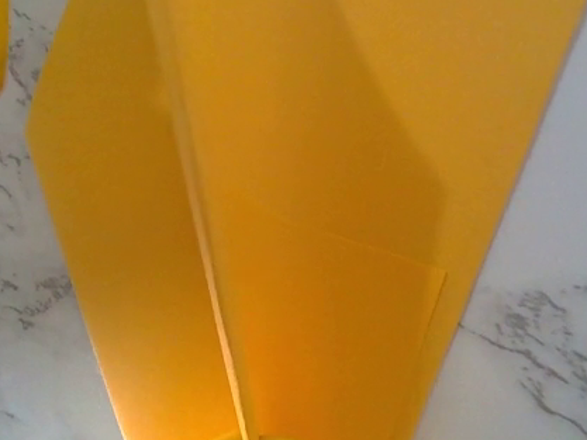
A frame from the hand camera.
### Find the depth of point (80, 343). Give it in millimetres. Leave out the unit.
112

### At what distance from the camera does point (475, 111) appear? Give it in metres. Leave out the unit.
0.095

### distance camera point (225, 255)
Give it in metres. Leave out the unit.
0.104

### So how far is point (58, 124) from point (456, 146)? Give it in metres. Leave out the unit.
0.082

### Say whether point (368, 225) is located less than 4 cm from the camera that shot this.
no

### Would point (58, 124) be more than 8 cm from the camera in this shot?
yes

